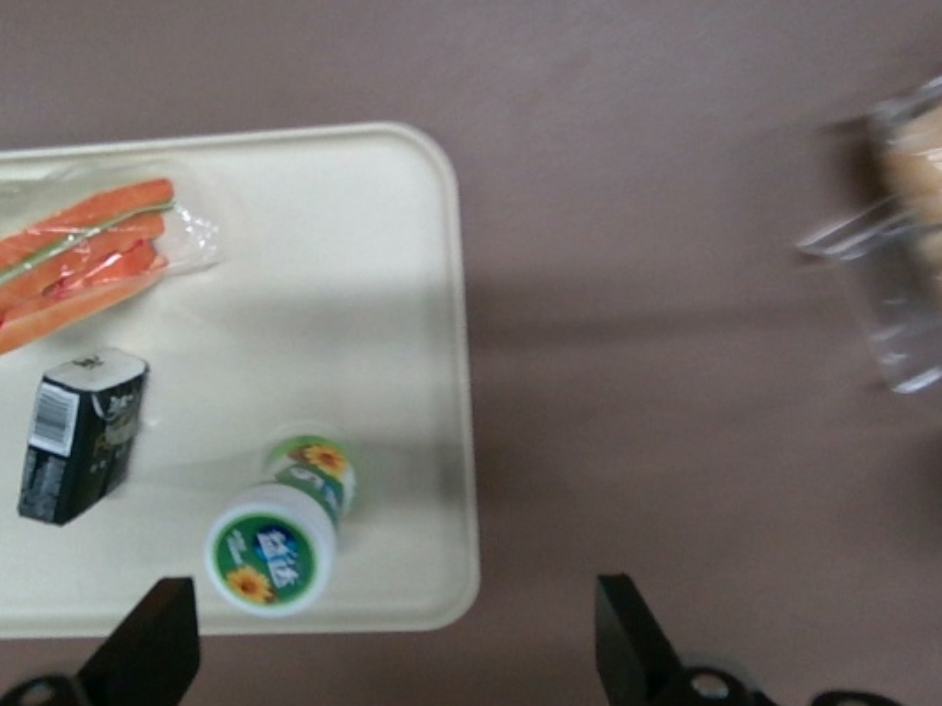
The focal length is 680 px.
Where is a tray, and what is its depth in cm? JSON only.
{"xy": [325, 320], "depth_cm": 34.1}
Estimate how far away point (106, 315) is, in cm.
34.6
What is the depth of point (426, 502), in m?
0.360
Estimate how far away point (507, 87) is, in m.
0.313
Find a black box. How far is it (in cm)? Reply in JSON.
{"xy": [87, 408], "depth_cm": 30.3}
